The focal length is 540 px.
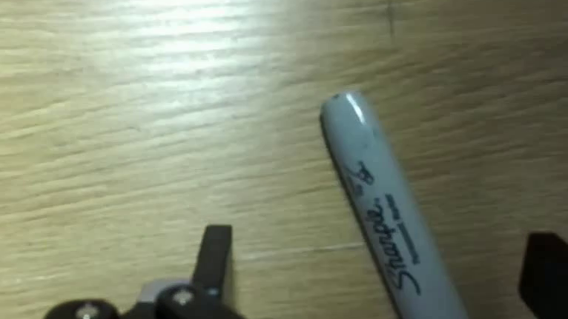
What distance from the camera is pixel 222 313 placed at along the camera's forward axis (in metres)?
0.109

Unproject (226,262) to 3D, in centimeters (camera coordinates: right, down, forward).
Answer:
(-1.5, 2.7, 14.0)

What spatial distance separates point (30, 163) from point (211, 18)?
3.26 inches

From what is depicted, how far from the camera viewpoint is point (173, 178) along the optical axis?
0.195m

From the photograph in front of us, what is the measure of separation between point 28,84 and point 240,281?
0.339 feet

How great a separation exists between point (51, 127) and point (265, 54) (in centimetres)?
8.1

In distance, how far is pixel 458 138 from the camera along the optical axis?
20.9 centimetres

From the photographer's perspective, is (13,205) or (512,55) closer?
(13,205)

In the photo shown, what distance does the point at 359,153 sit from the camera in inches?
7.56

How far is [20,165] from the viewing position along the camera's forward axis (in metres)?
0.189

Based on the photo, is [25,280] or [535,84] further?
[535,84]

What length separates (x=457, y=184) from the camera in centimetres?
20.8

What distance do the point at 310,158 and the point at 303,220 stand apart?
23 mm

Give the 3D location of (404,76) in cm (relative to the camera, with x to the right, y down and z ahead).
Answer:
(4.5, -3.1, 20.8)

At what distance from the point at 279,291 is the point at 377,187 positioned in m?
0.052

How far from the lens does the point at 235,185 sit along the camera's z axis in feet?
0.649

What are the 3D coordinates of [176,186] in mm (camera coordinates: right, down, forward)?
(-39, 10, 195)

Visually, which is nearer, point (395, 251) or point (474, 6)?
point (395, 251)

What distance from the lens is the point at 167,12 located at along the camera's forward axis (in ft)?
0.653

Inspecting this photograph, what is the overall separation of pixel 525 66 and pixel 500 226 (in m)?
0.062

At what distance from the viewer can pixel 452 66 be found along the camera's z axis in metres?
0.211
